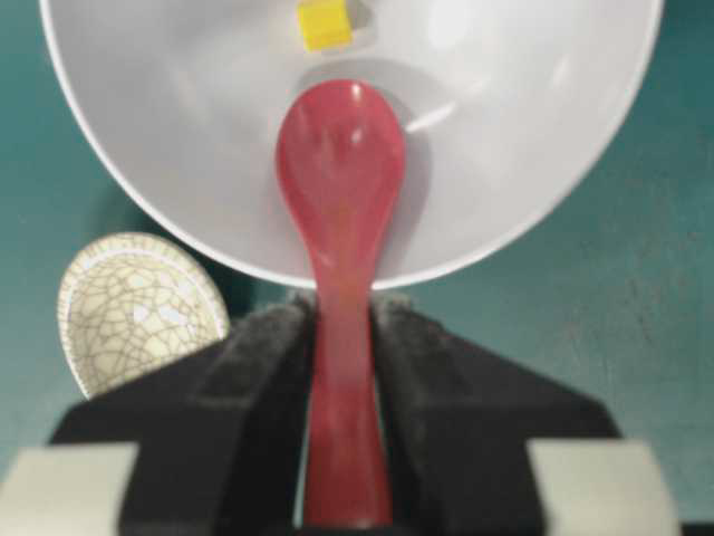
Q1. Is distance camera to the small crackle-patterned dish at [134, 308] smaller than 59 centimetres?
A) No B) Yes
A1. B) Yes

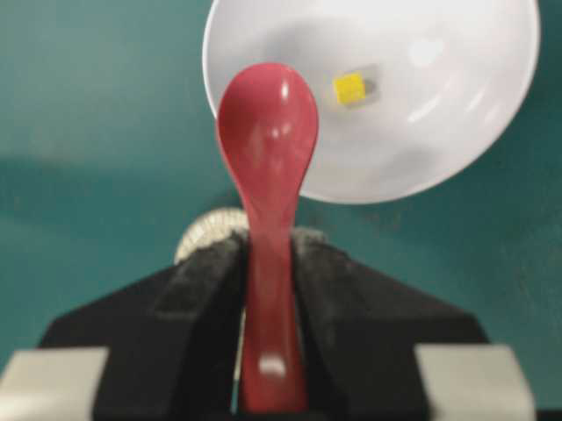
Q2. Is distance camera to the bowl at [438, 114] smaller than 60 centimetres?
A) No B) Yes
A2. B) Yes

